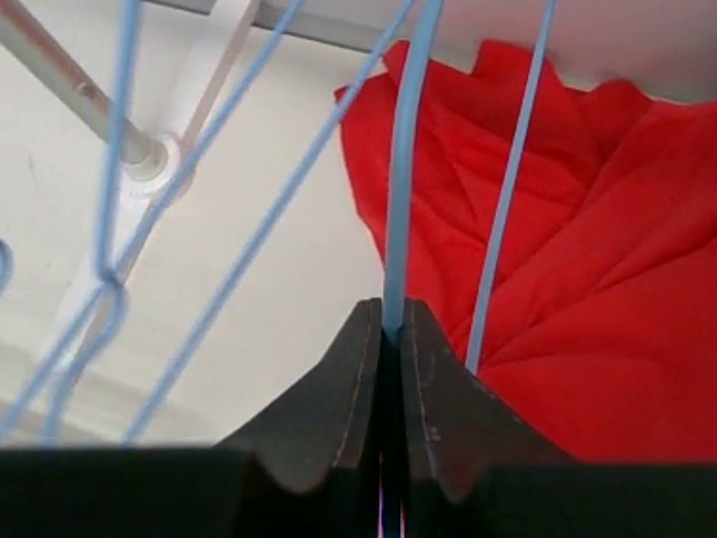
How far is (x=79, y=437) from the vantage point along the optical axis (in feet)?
1.804

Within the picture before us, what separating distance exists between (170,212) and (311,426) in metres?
0.532

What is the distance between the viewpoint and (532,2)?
0.523 metres

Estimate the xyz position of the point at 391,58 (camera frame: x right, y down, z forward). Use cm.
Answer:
(2.7, -16.9, 58.7)

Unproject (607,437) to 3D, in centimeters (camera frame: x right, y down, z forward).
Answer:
(13.2, 8.9, 39.2)

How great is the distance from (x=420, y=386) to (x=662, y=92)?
53.9 cm

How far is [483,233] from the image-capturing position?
1.705ft

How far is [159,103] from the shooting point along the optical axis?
2.064 ft

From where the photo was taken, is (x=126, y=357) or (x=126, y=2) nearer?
(x=126, y=357)

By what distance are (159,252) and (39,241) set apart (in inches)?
4.13

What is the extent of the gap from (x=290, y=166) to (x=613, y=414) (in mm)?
314

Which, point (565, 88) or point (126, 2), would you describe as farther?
point (126, 2)

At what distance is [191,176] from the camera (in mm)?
603

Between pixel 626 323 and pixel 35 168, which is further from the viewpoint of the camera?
pixel 35 168

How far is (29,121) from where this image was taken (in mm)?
649

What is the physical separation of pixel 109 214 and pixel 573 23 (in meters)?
0.374

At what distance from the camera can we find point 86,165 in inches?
24.54

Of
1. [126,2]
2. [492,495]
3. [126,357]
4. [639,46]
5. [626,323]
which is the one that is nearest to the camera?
[492,495]

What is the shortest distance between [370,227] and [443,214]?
57 millimetres

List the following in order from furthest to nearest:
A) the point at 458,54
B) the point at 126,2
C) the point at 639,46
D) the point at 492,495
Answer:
1. the point at 126,2
2. the point at 458,54
3. the point at 639,46
4. the point at 492,495

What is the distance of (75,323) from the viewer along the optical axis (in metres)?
0.555

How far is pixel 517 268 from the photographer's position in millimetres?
504

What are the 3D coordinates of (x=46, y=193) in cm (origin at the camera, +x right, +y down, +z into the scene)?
(-25.6, -6.3, 62.2)
